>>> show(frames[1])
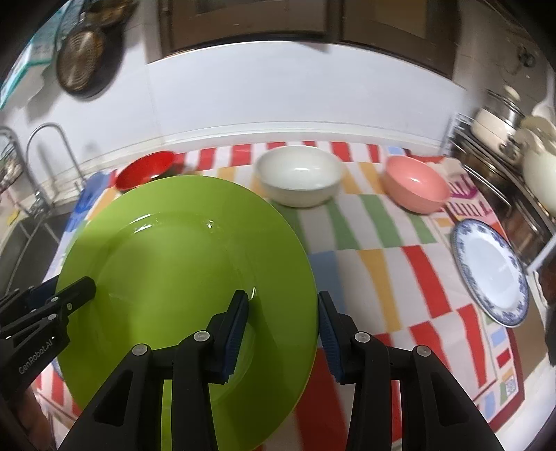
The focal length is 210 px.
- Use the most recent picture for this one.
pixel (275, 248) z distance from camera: 13cm.
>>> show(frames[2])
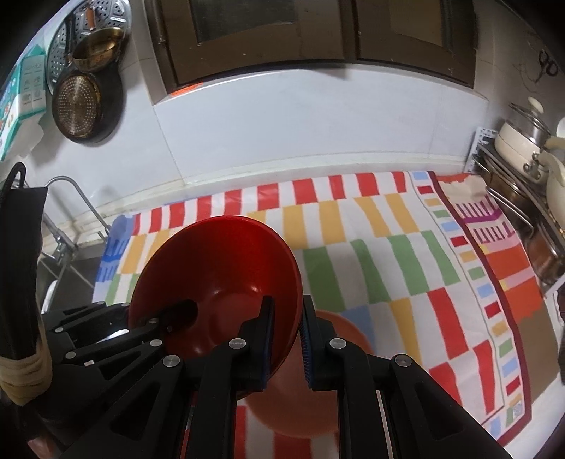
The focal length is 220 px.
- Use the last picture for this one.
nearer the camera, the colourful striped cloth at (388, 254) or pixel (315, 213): The colourful striped cloth at (388, 254).
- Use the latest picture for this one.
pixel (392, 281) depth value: 28cm.
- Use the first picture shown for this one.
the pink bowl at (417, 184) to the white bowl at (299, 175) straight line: 22cm.
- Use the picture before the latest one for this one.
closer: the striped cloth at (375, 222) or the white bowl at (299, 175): The striped cloth.
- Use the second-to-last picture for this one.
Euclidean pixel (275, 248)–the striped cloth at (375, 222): 20cm.
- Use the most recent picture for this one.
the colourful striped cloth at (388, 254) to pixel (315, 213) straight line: 15cm.
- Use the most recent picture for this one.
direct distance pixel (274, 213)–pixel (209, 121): 22cm.
